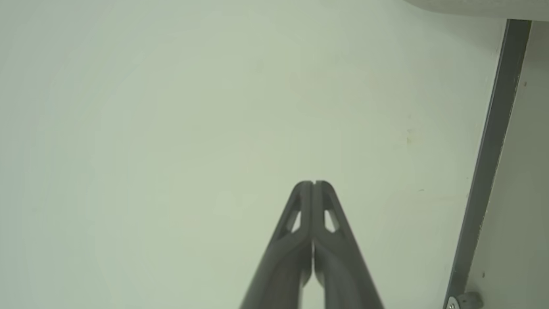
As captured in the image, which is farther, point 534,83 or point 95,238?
point 95,238

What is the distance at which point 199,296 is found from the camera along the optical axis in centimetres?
74.8

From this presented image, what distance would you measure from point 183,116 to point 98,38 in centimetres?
15.8

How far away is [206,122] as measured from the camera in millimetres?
581

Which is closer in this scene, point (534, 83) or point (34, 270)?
point (534, 83)

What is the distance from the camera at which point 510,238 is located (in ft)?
1.961

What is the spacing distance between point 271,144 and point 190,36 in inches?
8.48

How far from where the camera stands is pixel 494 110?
57.7cm

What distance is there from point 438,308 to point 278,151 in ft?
2.209

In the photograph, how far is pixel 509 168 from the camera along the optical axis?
597 millimetres

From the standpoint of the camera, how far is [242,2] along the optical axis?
1.660 ft

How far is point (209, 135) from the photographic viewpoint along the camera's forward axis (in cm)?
59.1

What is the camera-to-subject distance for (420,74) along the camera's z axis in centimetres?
55.2

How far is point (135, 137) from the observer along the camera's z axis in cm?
58.6

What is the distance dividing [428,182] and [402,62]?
26.7 cm

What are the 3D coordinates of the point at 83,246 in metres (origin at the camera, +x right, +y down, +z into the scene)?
(-0.376, 0.183, 0.672)

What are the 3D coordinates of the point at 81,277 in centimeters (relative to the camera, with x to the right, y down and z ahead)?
(-40.1, 25.8, 70.3)

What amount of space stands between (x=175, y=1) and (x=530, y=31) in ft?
1.953

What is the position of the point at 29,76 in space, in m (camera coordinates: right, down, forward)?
(-0.365, -0.115, 0.537)

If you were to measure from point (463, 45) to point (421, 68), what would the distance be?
0.082 m
